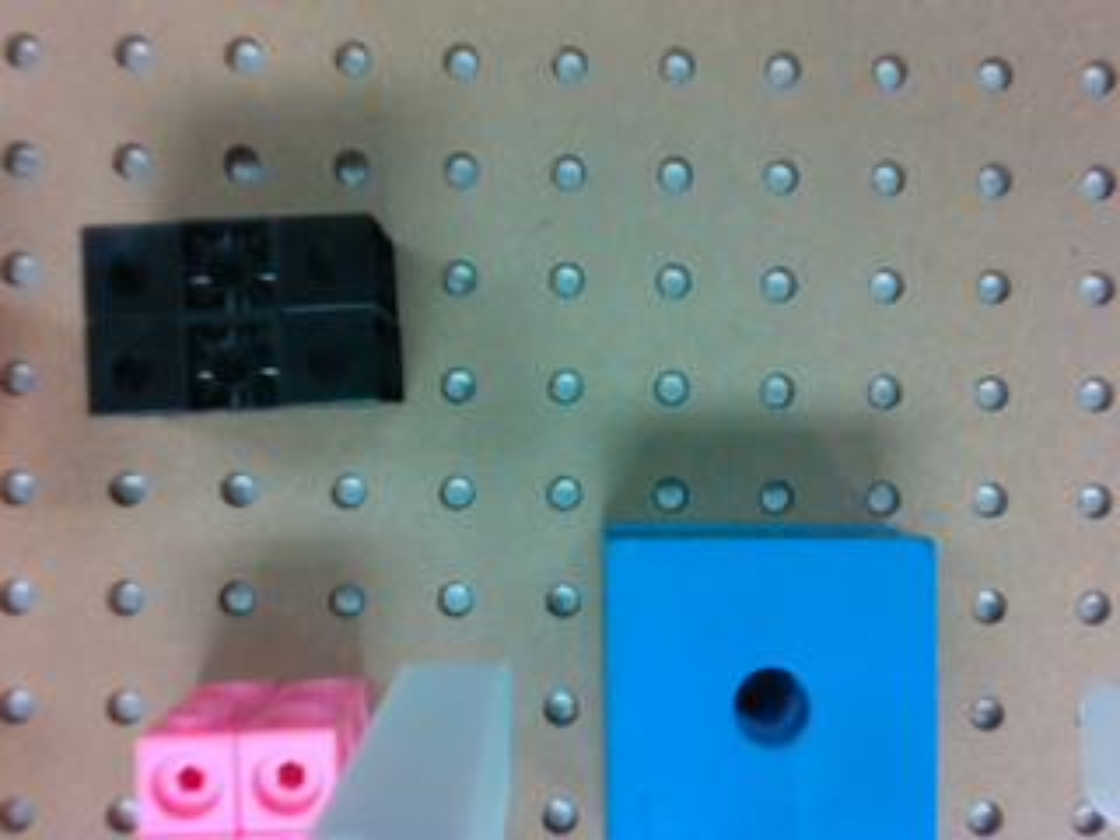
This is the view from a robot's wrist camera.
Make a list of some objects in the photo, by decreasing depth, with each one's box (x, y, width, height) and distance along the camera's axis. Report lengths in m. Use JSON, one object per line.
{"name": "blue block", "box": [606, 525, 332, 315], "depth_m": 0.237}
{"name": "pink plastic block", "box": [136, 679, 140, 161], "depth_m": 0.209}
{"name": "black plastic block", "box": [182, 220, 94, 92], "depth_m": 0.209}
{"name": "black plastic block", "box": [88, 315, 98, 98], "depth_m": 0.209}
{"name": "black plastic block", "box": [186, 318, 98, 92], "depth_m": 0.208}
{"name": "black plastic block", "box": [84, 224, 98, 94], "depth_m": 0.208}
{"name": "black plastic block", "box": [276, 214, 120, 101], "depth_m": 0.208}
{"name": "black plastic block", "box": [284, 308, 118, 94], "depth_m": 0.208}
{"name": "pink plastic block", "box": [238, 679, 130, 154], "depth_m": 0.207}

